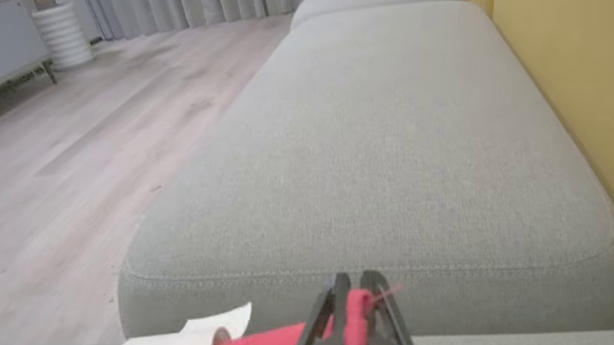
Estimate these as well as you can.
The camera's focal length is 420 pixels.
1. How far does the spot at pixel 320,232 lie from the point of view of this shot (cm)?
42.1 centimeters
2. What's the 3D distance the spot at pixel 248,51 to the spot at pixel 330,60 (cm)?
182.6 centimeters
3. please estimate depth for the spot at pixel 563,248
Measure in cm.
35.4 centimeters
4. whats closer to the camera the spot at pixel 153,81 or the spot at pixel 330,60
the spot at pixel 330,60
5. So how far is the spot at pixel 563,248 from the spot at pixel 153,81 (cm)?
235.6 centimeters
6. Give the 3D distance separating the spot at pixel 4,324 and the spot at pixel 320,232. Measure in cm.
89.7 centimeters
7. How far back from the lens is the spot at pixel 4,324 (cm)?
93.6 centimeters
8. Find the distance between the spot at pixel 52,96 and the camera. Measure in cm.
255.9 centimeters
